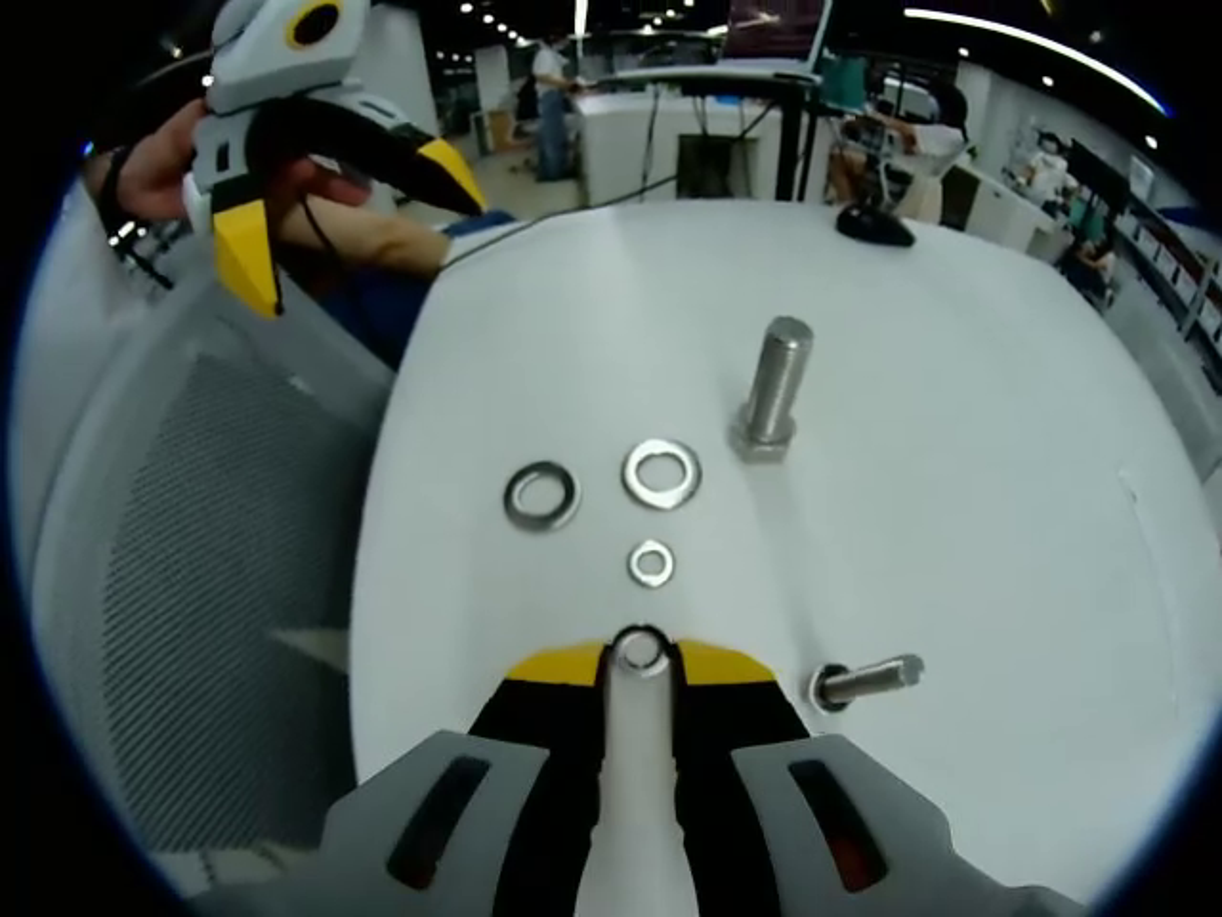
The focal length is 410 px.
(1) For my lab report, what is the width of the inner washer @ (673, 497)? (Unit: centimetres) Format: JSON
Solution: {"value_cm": 3}
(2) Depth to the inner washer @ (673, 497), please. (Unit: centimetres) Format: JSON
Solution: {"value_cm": 18}
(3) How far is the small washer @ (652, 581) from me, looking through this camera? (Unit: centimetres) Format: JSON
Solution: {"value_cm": 15}
